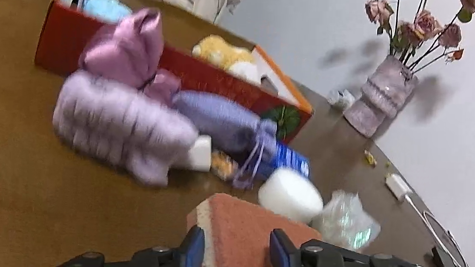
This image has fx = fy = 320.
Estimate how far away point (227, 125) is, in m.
0.282
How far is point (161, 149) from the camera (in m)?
0.222
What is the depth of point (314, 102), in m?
0.821
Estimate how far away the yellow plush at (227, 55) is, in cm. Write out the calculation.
Physical span ≈ 10.9 cm
Edge pixels: (198, 42), (259, 71)
Apparent span = √((259 - 198)² + (71 - 42)²) = 68 px
Depth = focal length · physical span / apparent span = 320 · 10.9 / 68 = 51.3 cm
